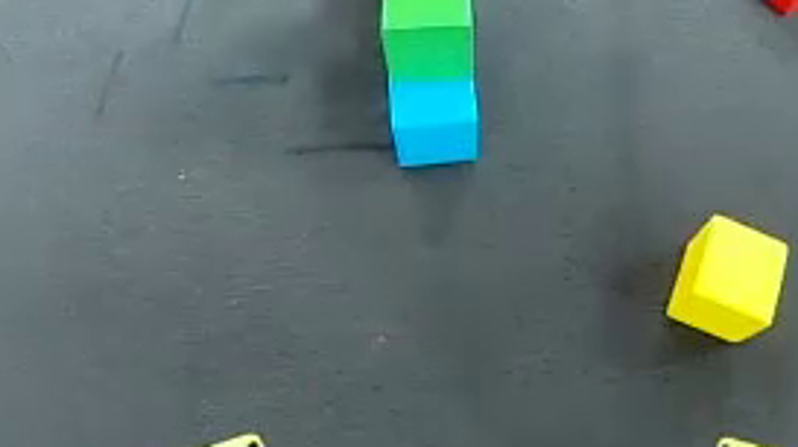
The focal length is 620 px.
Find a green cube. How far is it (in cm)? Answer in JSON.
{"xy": [422, 13], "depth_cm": 19.2}
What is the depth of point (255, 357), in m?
0.208
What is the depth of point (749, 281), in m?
0.192
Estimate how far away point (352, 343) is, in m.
0.212
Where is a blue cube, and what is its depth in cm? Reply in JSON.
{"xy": [431, 109], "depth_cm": 21.3}
